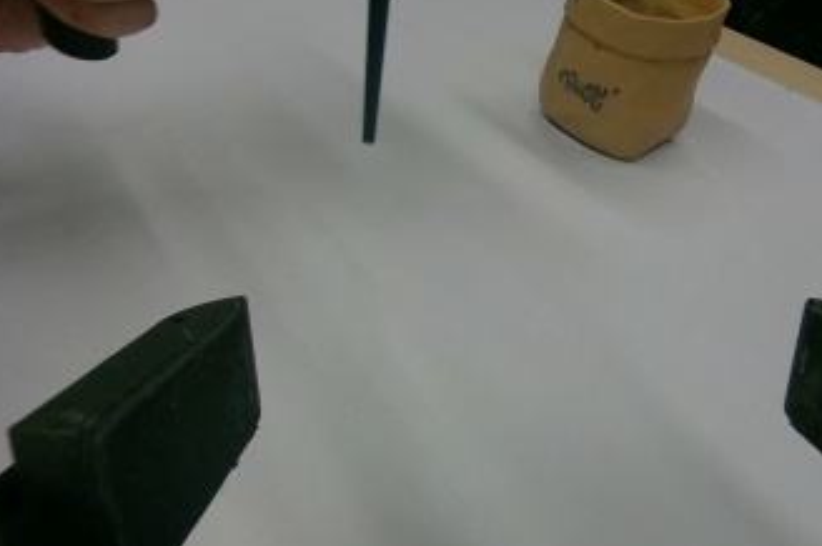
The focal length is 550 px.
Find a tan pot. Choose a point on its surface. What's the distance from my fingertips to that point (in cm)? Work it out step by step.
Where the fingertips would meet: pixel (515, 314), depth ≈ 11.2 cm
Tan pot: pixel (637, 38), depth ≈ 25.0 cm
Ahead = object depth − fingertip depth = 25.0 − 11.2 = 13.8 cm
Right of the fingertips ≈ 6.7 cm
Down from the fingertips ≈ -11.9 cm
Total distance = √(ahead² + right² + down²) = √(13.8² + 6.7² + (-11.9)²) = 19.4 cm
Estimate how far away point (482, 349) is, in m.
0.21
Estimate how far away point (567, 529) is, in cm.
16.4
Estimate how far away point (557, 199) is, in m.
0.27
